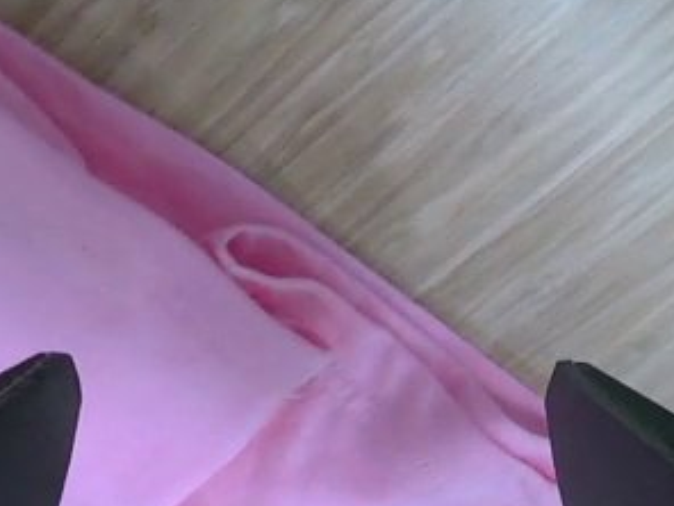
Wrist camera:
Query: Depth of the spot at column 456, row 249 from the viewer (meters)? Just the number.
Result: 0.209
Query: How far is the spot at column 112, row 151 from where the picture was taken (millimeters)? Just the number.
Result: 191
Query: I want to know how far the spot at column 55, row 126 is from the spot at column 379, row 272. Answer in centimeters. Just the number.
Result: 7.9
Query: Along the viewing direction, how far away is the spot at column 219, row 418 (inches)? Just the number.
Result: 8.7
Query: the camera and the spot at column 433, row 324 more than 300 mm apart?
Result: no
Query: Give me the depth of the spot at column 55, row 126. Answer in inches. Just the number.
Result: 7.4
